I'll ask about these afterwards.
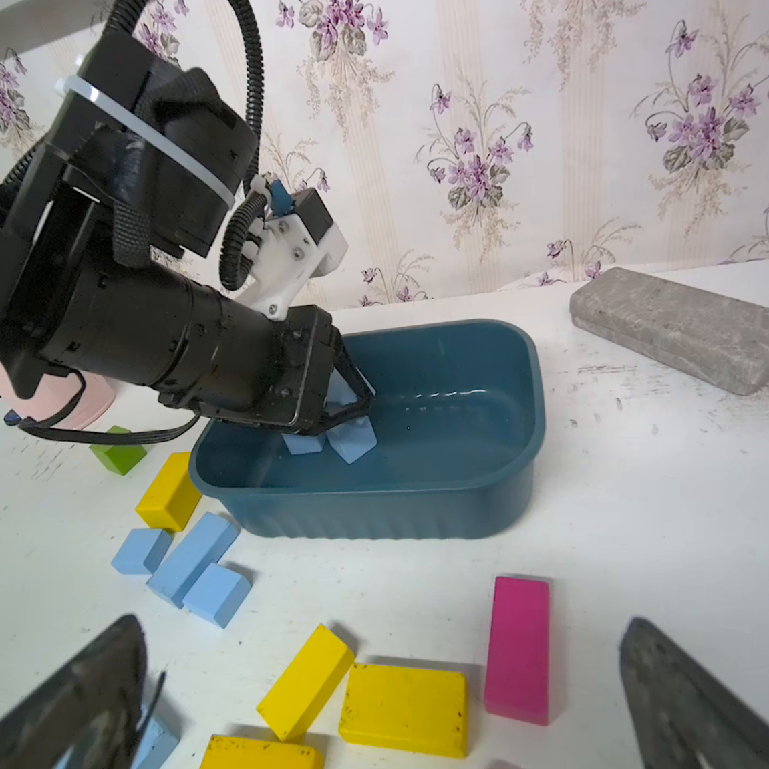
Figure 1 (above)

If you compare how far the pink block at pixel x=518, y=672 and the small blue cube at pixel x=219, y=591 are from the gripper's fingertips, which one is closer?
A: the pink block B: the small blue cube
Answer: A
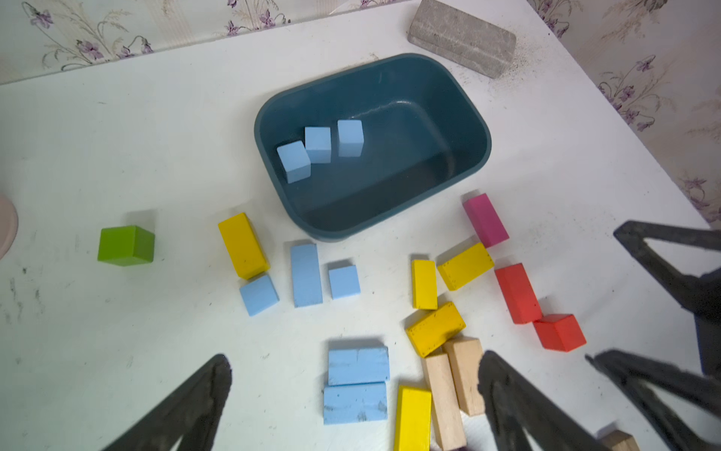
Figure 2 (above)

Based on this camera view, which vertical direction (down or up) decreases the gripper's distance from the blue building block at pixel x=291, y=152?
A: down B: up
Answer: B
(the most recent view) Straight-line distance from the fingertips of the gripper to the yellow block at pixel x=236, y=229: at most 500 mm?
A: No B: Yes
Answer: B
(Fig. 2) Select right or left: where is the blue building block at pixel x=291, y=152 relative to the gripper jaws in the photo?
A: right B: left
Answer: B
